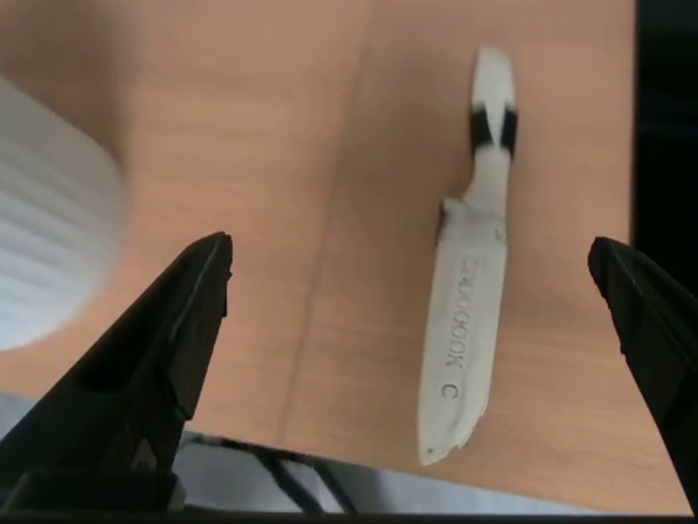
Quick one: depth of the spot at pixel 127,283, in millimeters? 346
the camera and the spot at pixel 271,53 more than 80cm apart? no
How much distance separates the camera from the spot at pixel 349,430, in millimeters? 294
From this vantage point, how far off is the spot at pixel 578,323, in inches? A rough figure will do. 12
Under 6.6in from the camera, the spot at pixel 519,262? no
